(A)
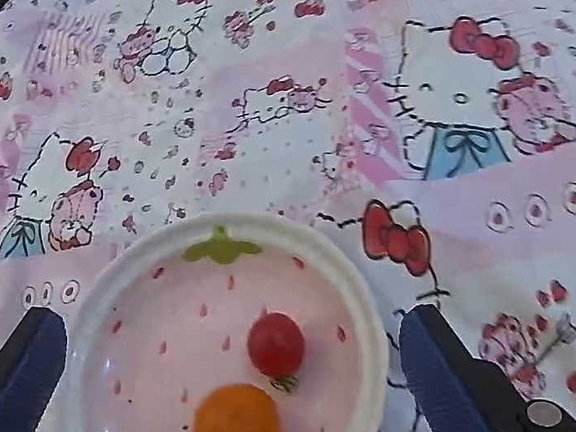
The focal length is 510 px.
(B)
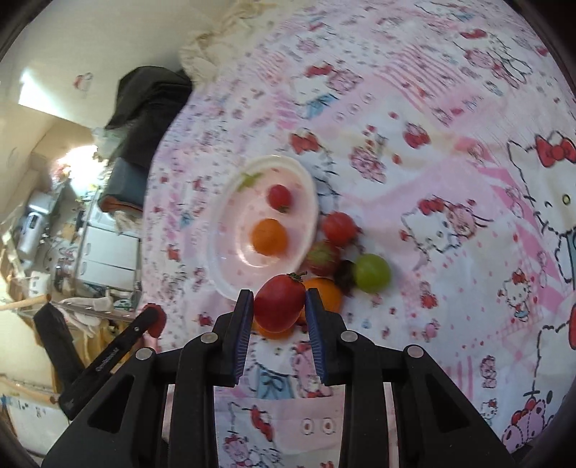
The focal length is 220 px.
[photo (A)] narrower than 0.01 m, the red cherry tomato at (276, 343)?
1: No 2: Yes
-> 1
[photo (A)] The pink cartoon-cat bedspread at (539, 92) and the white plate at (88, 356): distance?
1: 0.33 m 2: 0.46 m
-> 1
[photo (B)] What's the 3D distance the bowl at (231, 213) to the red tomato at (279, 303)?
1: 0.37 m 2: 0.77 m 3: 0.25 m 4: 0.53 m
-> 3
